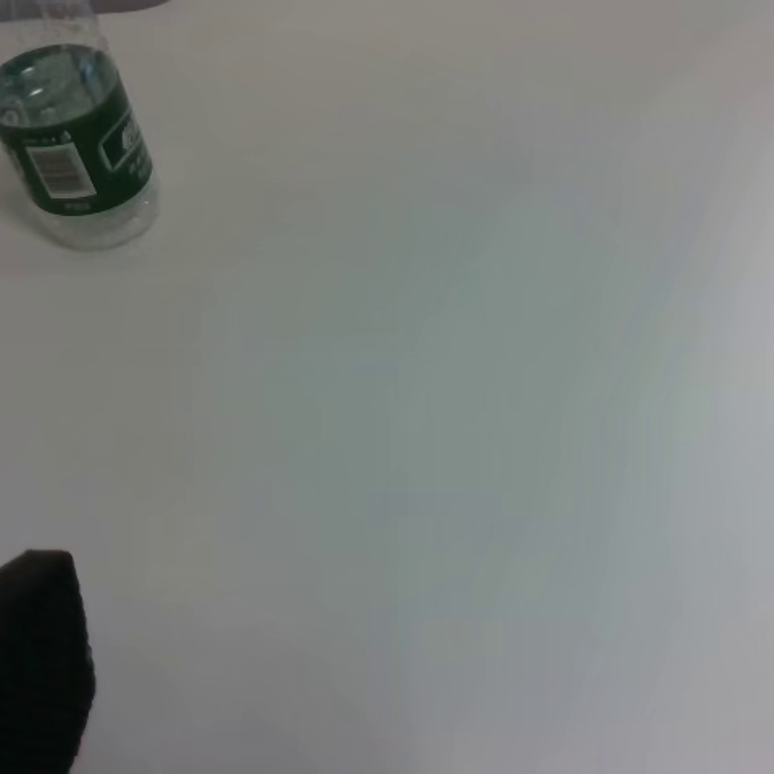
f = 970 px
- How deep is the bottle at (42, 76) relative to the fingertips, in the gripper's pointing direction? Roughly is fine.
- 0.31 meters or so.
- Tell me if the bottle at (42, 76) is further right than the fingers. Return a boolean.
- False
